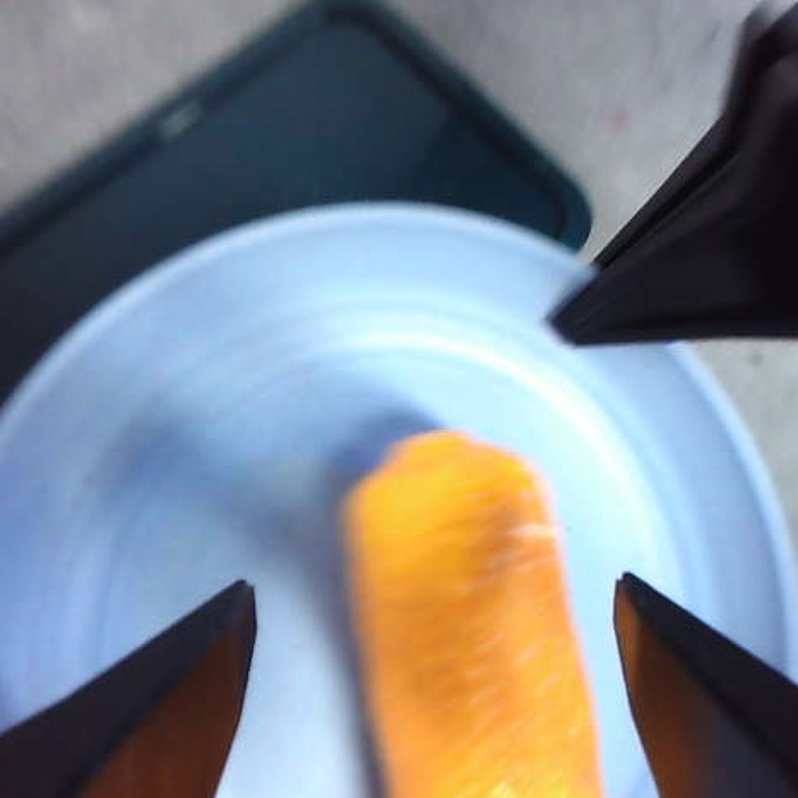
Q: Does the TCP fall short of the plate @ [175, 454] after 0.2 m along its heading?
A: nope
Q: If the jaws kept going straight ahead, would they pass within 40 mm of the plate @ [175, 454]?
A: nope
